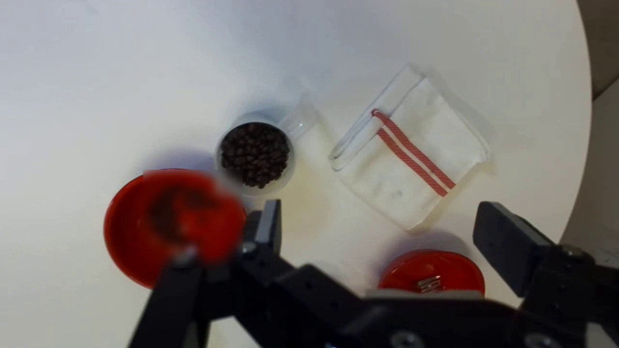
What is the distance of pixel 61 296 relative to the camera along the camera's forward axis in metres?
0.49

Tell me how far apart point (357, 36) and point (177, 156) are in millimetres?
263

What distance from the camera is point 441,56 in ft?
1.46

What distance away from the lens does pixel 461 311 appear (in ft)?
0.30

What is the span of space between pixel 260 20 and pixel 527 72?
1.161ft

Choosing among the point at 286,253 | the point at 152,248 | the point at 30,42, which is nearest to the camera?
the point at 30,42

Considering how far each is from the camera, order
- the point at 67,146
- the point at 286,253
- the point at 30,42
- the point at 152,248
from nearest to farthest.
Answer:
the point at 30,42 → the point at 67,146 → the point at 152,248 → the point at 286,253

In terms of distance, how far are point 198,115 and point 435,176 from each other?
1.050ft

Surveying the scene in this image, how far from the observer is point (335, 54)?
424mm

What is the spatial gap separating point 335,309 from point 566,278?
6.4 centimetres

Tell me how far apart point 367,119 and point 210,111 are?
0.632ft

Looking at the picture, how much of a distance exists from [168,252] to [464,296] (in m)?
0.46

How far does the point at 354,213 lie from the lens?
505mm

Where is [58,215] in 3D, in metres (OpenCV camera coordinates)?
(-0.317, 0.052, 0.447)

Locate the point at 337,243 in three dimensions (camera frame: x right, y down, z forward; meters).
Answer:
(0.040, 0.102, 0.521)

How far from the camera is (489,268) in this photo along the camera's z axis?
1.912 feet

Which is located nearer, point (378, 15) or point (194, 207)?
point (378, 15)

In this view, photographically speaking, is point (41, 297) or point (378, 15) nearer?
point (378, 15)

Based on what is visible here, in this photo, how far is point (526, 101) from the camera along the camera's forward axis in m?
0.49

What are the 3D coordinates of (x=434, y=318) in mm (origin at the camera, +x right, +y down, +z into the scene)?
(32, 36, 89)

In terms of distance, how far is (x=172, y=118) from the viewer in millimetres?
423

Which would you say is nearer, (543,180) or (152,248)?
(152,248)

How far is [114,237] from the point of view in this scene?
42.4 centimetres
